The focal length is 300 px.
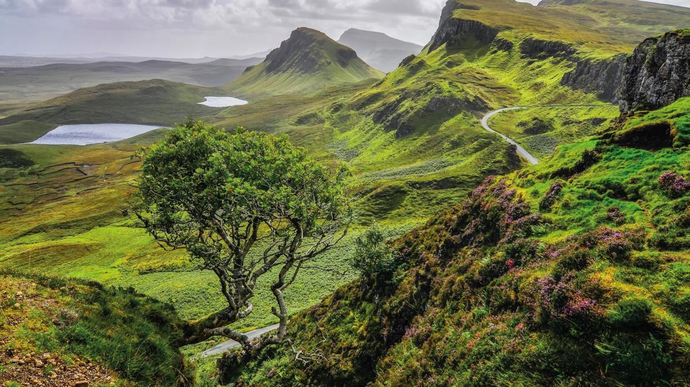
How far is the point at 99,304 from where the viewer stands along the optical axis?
14.2 metres

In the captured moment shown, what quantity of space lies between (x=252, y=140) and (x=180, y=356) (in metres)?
13.5

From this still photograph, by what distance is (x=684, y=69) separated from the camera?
2991cm

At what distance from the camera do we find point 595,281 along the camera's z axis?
1122 cm

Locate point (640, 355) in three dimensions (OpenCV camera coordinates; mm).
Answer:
(8572, 4693, 8586)

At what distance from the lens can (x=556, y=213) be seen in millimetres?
17438

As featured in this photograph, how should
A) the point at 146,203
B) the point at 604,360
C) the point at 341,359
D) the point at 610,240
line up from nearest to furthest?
the point at 604,360 → the point at 610,240 → the point at 146,203 → the point at 341,359

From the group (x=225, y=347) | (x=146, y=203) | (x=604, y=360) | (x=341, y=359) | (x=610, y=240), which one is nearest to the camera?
(x=604, y=360)

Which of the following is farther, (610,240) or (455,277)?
(455,277)

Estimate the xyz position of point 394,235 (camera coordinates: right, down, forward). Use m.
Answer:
(10.30, 8.80, 61.38)

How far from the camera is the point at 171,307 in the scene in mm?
18297

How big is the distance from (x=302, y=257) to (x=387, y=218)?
62.2m

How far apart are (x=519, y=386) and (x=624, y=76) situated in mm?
54254

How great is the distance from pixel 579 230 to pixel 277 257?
53.1ft

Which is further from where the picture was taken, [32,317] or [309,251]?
[309,251]

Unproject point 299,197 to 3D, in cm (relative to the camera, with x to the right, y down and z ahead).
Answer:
(-287, 23, 1856)

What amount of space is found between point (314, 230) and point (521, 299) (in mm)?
11400

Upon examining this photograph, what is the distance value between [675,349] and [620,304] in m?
1.67

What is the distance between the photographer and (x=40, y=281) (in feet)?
45.2

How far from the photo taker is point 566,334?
36.0 feet

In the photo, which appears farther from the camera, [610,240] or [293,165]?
[293,165]

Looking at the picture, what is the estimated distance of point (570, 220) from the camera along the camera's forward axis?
53.5 feet

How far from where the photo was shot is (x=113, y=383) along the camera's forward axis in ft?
33.8
